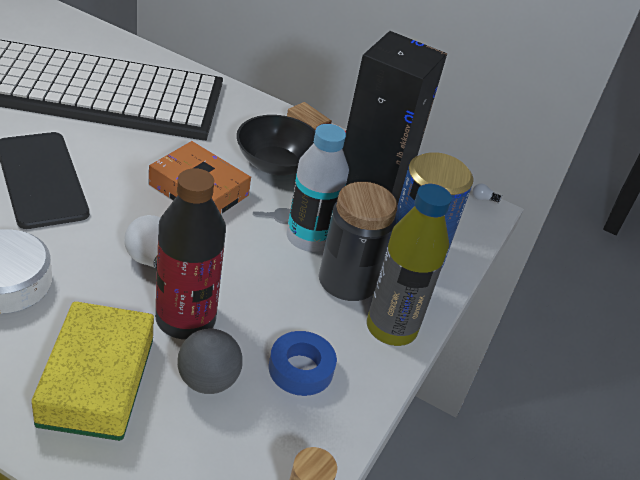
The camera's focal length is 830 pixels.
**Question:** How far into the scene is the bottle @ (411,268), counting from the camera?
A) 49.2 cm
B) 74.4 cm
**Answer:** B

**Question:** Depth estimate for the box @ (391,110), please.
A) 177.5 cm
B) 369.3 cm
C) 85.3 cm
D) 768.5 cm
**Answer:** C

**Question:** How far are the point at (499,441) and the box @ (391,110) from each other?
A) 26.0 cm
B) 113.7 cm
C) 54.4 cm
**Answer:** B

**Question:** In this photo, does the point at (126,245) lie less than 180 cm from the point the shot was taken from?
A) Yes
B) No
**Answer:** A

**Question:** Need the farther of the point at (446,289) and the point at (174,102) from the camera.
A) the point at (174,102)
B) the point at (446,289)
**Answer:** A

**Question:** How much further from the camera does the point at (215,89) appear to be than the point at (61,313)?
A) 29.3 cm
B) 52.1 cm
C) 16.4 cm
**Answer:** A

